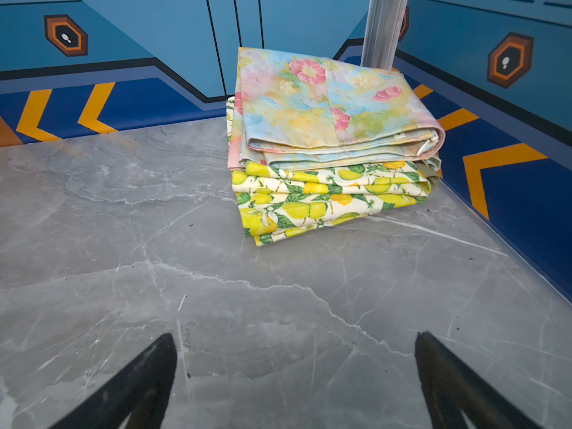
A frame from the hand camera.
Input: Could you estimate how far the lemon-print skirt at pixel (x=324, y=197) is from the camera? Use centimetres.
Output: The lemon-print skirt at pixel (x=324, y=197) sits about 21.8 cm away.
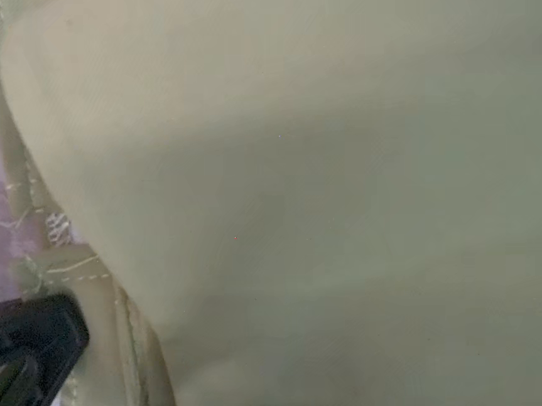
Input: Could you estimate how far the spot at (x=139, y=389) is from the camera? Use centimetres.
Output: The spot at (x=139, y=389) sits about 10.8 cm away.
